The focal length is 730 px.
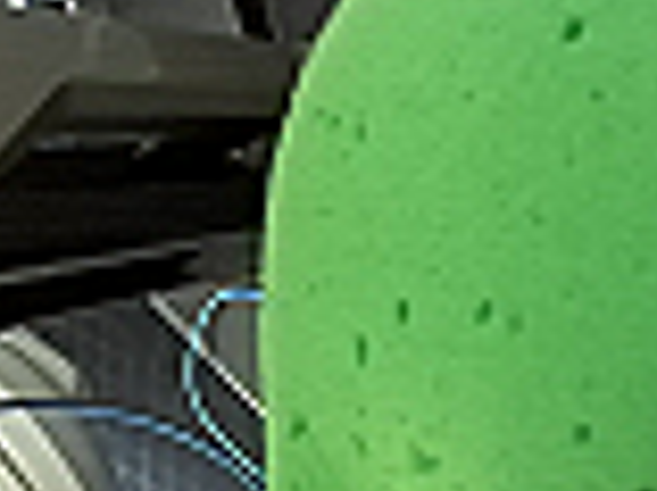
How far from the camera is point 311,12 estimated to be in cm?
55.7

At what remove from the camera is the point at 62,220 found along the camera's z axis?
235mm

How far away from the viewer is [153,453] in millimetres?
1158

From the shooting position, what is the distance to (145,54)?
273 millimetres

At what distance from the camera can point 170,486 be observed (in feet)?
3.78

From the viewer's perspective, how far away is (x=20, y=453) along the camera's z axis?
0.71 metres

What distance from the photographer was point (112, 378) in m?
1.19

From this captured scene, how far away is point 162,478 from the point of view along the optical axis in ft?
3.81
